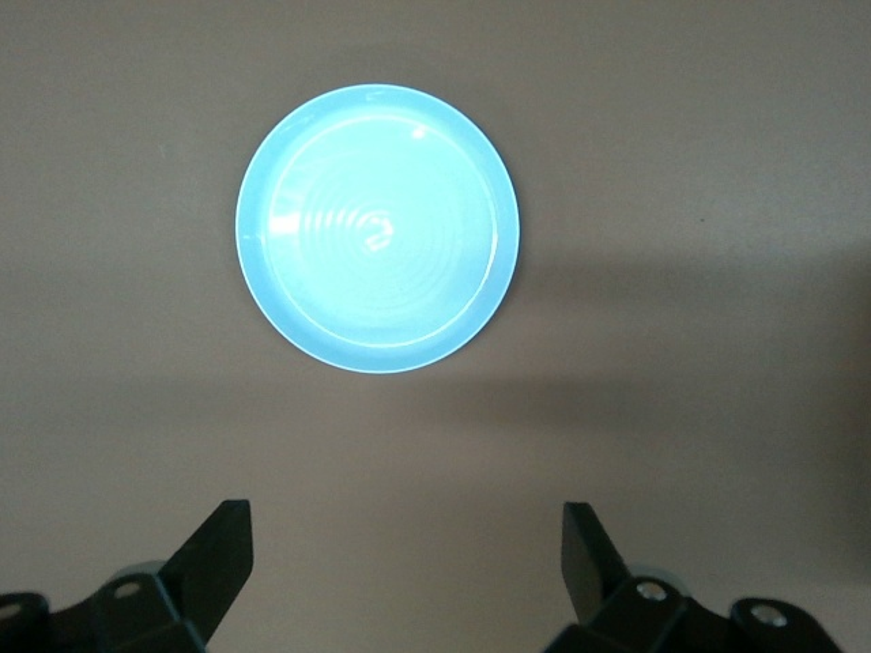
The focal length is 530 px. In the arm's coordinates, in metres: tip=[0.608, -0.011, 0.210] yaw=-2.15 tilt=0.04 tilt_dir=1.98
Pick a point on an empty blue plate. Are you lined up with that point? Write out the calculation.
Empty blue plate: pixel (377, 229)
Spot straight below the gripper: (432, 382)
Offset right in the image ~ -0.034 m
Offset up in the image ~ 0.109 m
Image right, in the arm's axes = (cos(yaw), sin(yaw)) = (cos(-2.15), sin(-2.15)) = (-0.547, -0.837)
Image up, in the arm's axes = (-sin(yaw), cos(yaw)) = (0.837, -0.547)
Move = offset right * image right + offset up * image up = -0.034 * (-0.547, -0.837) + 0.109 * (0.837, -0.547) = (0.110, -0.031) m
New position = tip + move = (0.608, -0.011) + (0.110, -0.031) = (0.718, -0.042) m
Length of the move = sqrt(0.110**2 + (-0.031)**2) = 0.114 m
Lined up (within 0.02 m)? 0.114 >= 0.02, so no
